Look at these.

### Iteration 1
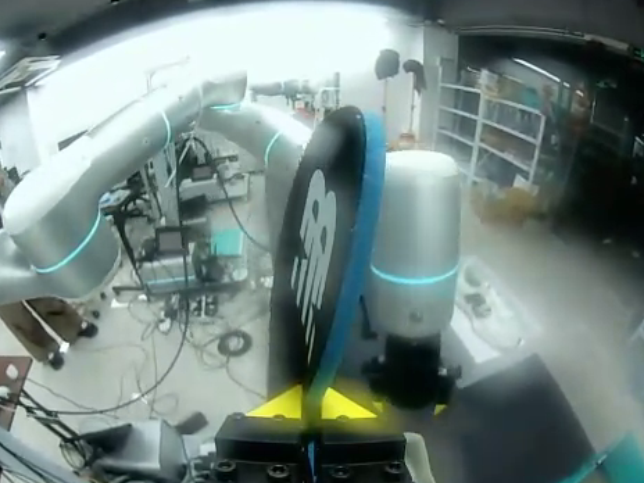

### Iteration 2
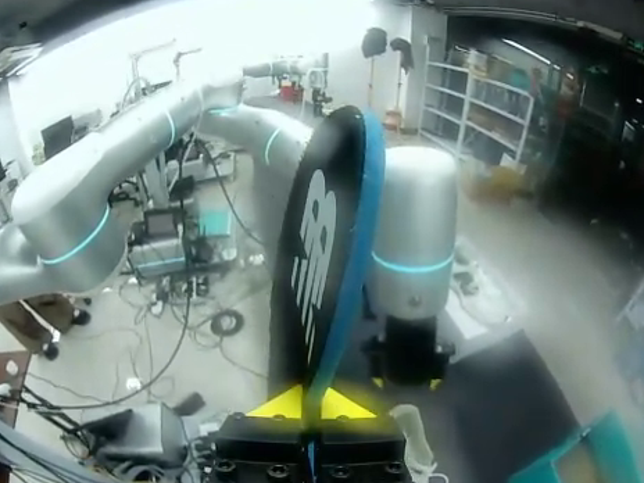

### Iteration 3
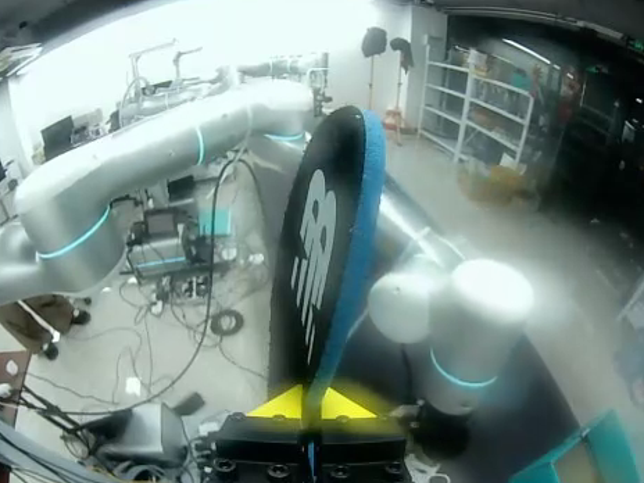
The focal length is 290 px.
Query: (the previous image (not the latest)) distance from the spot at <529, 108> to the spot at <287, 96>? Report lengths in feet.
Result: 10.2
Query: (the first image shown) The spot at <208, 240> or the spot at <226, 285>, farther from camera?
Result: spot at <208, 240>
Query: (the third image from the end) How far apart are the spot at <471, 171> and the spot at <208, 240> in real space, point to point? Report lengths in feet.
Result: 12.4
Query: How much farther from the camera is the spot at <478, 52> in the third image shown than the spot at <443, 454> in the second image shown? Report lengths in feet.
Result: 8.3
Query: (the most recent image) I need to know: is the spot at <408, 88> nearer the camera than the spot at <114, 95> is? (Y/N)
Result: N
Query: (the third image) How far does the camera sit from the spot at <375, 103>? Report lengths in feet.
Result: 15.0
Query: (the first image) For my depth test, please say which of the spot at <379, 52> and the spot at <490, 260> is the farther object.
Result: spot at <379, 52>
